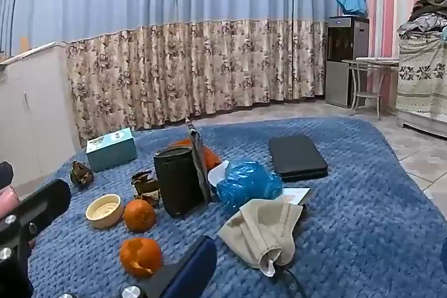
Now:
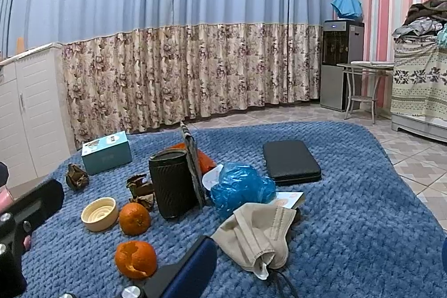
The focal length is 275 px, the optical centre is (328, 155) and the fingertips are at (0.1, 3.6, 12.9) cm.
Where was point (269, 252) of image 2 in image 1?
[275, 249]
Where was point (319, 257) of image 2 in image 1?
[326, 254]
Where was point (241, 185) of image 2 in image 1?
[247, 181]
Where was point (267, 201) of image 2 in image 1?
[273, 197]
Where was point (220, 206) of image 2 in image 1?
[226, 202]
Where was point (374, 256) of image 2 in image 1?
[381, 252]
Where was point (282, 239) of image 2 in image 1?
[289, 235]
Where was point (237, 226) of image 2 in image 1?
[243, 223]
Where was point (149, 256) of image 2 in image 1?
[154, 253]
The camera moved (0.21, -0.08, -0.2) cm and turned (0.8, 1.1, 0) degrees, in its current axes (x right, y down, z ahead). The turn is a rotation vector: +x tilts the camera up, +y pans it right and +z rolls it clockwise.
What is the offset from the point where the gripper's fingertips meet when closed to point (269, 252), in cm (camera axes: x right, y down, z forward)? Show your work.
Match in image 1: (275, 249)
Lens distortion: small
With the camera's turn undone = (275, 249) rotated by (-0.8, -1.1, 0) degrees = (269, 254)
Parallax in y = 254 − 252 = 2 px, too small to triangulate
Depth by eye ≈ 23.8 cm
Right of the camera ≈ -5.4 cm
Down from the camera ≈ 8.9 cm
Offset = (right, down, depth) − fingertips = (-5.4, 8.9, 23.8) − (0.1, 3.6, 12.9) = (-5.5, 5.3, 10.9) cm
If I closed now, would that point be between the fingertips? no
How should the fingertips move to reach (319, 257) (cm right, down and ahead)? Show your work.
Match in image 1: (326, 254)
Lens distortion: small
With the camera's turn undone = (326, 254) rotated by (-0.8, -1.1, 0) degrees = (321, 258)
Parallax in x = 321 − 319 = 2 px, too small to triangulate
Depth by eye ≈ 26.7 cm
Right of the camera ≈ -0.9 cm
Down from the camera ≈ 10.4 cm
Offset = (right, down, depth) − fingertips = (-0.9, 10.4, 26.7) − (0.1, 3.6, 12.9) = (-1.0, 6.8, 13.8) cm
If I closed now, would that point be between the fingertips? no
